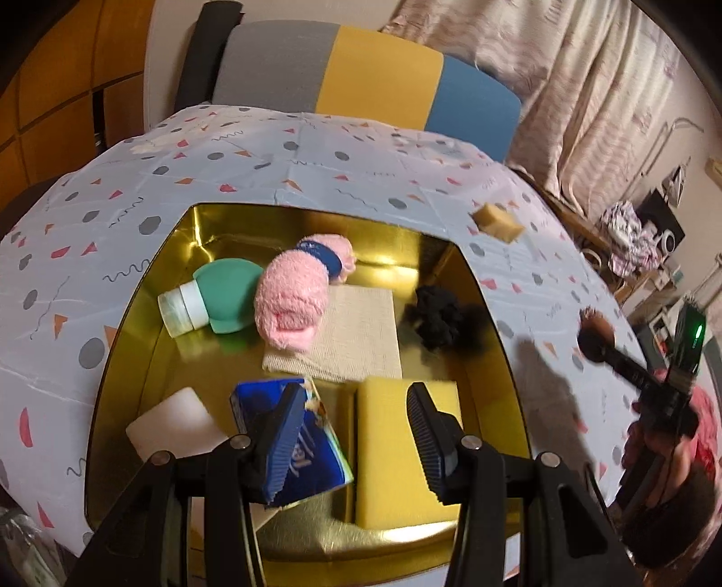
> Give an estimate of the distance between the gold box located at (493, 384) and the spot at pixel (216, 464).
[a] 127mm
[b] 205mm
b
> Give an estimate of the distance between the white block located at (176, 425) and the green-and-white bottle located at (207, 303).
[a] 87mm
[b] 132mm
a
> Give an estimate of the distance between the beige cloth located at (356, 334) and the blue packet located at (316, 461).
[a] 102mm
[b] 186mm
a
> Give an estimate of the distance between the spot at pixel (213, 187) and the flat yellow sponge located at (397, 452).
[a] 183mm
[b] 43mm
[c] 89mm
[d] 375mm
d
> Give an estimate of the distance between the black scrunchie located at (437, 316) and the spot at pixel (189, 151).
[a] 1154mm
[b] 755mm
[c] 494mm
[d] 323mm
c
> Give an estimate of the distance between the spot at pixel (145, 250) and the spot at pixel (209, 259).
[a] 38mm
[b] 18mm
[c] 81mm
c
